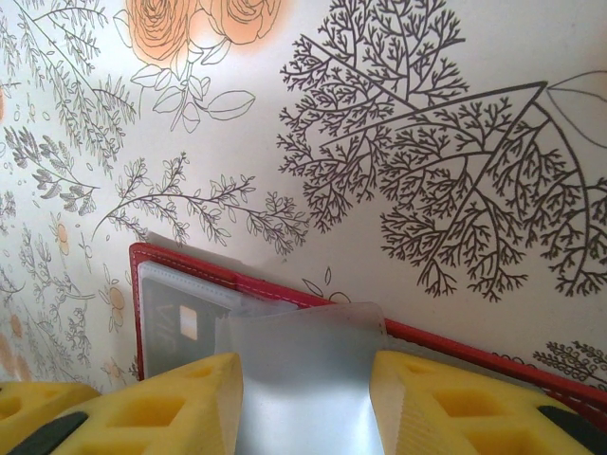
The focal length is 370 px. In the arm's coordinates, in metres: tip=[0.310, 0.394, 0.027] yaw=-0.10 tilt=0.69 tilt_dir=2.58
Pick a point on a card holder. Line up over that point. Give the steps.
Card holder: at (190, 262)
Spot straight below the gripper: (328, 355)
Error right in the image ≈ -0.062 m
Error up in the image ≈ 0.018 m
Image right, in the arm's axes = (cos(yaw), sin(yaw)) = (cos(-0.10), sin(-0.10)) = (0.995, -0.100)
Image up, in the arm's axes = (-sin(yaw), cos(yaw)) = (0.100, 0.995)
Move = error right × image right + error up × image up = -0.062 × (0.995, -0.100) + 0.018 × (0.100, 0.995) = (-0.060, 0.024) m
Target = tip + move = (0.310, 0.394) + (-0.060, 0.024) = (0.250, 0.418) m
Distance to move = √((-0.060)² + 0.024²) = 0.065 m
Lined up before moving (within 0.02 m)? 0.065 ≥ 0.02, so no
